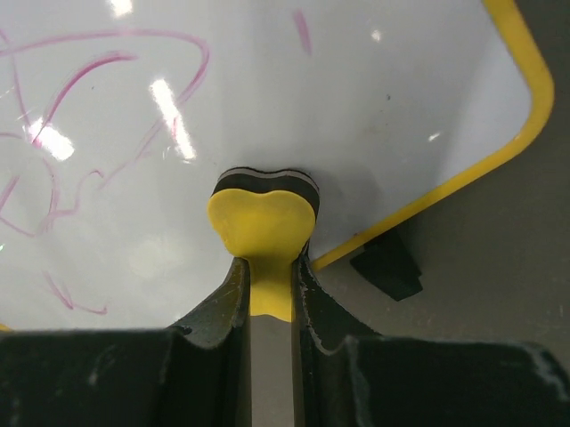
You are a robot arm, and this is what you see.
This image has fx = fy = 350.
Q: Work out how far point (206, 330) is from the yellow heart-shaped eraser at (263, 223). I need it in mm.
A: 54 millimetres.
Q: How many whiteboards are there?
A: There is one whiteboard.
Q: From this vantage point, how far off is point (533, 207) in mm?
A: 135 millimetres.
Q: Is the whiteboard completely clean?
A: No, it has marks.
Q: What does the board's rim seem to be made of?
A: Plastic
